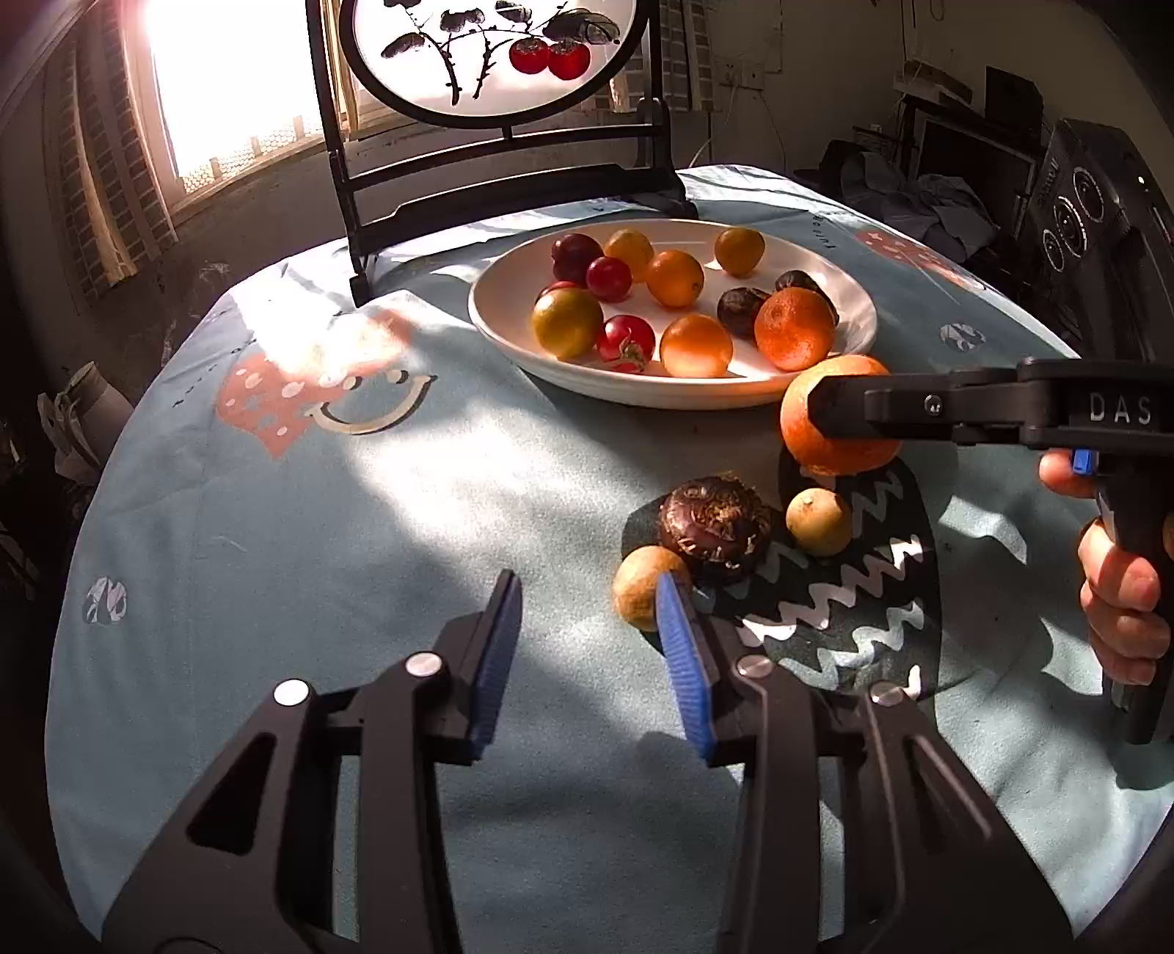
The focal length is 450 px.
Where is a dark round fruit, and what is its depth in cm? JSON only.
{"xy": [792, 279], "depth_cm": 22.6}
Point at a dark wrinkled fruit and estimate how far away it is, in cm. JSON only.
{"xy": [715, 521], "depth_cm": 15.1}
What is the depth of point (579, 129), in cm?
37.9
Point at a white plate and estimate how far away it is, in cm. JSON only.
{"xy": [503, 293], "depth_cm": 27.9}
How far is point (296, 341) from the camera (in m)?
0.295
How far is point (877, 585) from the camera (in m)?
0.147
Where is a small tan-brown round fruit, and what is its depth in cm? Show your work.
Position in the image: (633, 588)
Edge pixels: (624, 619), (668, 550)
Size in the image = sqrt((668 - 624)^2 + (619 - 550)^2) = 82 px
True size: about 2.7 cm
Distance from the camera = focal length * true size / size in the image = 450 * 2.7 / 82 = 14.8 cm
